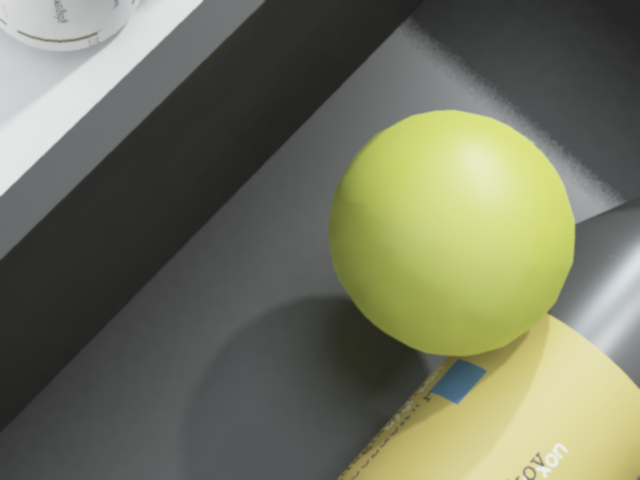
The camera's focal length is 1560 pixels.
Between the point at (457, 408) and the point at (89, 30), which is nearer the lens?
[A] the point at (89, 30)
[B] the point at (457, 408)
[B] the point at (457, 408)
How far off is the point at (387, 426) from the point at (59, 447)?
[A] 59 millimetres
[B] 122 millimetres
[B] 122 millimetres
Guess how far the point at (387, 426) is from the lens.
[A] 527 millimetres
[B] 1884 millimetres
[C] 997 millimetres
[A] 527 millimetres
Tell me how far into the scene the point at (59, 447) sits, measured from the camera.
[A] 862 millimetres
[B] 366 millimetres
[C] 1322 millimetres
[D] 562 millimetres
[D] 562 millimetres
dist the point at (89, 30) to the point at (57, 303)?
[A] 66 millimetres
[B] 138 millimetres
[B] 138 millimetres
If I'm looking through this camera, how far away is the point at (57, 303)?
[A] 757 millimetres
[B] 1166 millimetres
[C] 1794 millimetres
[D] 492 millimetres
[D] 492 millimetres
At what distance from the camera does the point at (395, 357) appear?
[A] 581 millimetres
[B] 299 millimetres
[A] 581 millimetres
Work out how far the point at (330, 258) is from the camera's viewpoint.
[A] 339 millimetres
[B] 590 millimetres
[B] 590 millimetres
